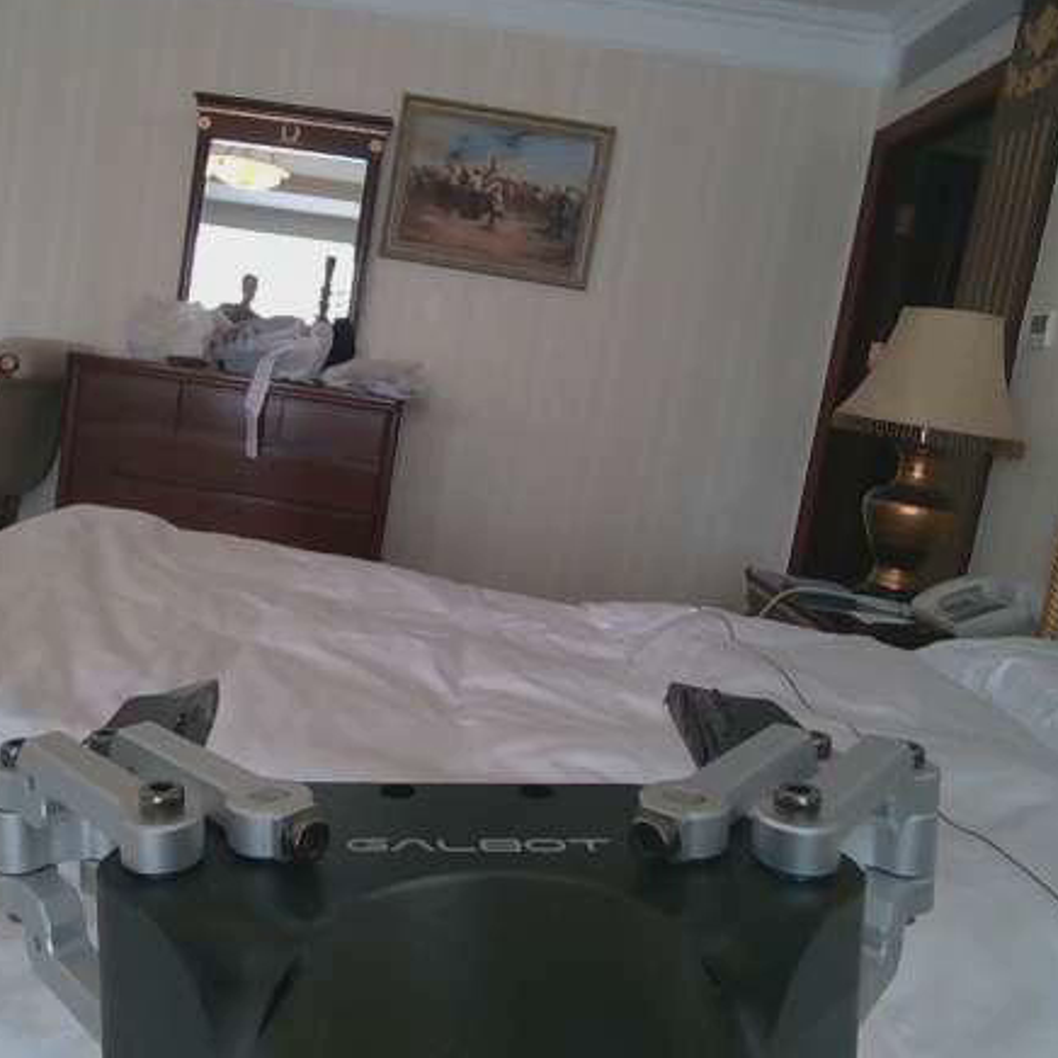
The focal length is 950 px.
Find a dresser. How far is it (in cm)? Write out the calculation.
Position in the image: (154, 433)
Edge pixels: (63, 429), (389, 479)
Size in the image = sqrt((389 - 63)^2 + (479 - 429)^2) = 330 px
Physical size ≈ 115.3 cm
Distance = focal length * physical size / size in the image = 950 * 115.3 / 330 = 331.9 cm
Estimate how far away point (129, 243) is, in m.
3.733
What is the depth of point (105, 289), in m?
3.757
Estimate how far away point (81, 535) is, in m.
1.636
